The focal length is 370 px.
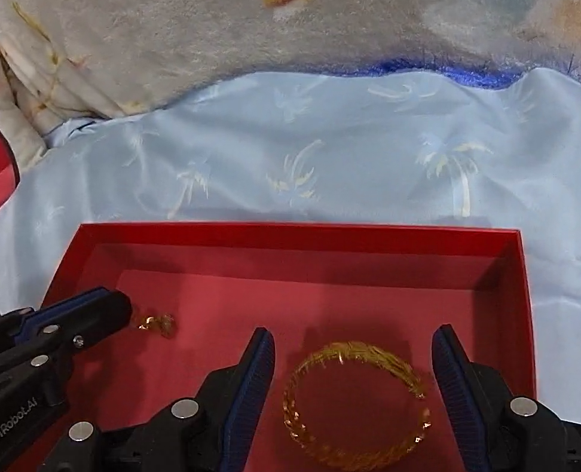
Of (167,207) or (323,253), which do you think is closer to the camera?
(323,253)

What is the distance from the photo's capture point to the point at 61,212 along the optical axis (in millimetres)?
293

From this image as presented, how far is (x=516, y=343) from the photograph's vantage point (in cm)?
11.5

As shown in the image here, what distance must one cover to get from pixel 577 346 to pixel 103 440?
0.18m

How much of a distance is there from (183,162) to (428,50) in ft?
0.64

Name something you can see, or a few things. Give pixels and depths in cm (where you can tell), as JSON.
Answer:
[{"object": "small gold earring", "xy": [158, 323], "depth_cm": 20.5}, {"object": "gold bangle", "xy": [358, 405]}, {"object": "red tray", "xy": [292, 235], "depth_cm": 16.4}]

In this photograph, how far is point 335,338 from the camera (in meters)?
0.17

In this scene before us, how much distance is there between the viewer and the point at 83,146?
355mm

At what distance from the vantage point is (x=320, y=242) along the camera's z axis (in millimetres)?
163

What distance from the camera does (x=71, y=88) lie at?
36.7 centimetres

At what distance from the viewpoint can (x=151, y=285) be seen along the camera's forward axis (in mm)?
224

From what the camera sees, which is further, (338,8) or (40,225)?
(40,225)

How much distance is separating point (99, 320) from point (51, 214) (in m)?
0.21

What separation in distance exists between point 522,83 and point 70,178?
0.39m

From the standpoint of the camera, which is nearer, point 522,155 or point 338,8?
point 522,155

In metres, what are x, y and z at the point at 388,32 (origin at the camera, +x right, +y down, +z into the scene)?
(0.064, -0.144, 0.226)

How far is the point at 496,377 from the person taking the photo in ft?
0.25

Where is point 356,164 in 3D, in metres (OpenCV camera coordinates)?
(0.036, -0.040, 0.199)
